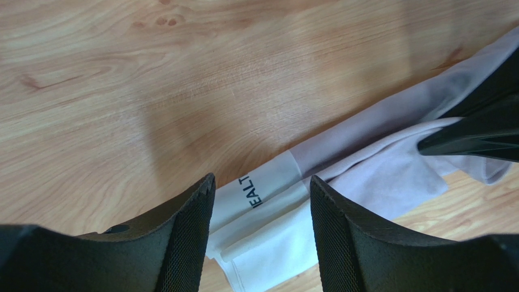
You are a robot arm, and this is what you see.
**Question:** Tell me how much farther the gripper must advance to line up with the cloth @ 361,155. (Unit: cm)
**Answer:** ~2.2 cm.

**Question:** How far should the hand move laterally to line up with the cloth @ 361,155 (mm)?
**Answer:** Right 62 mm.

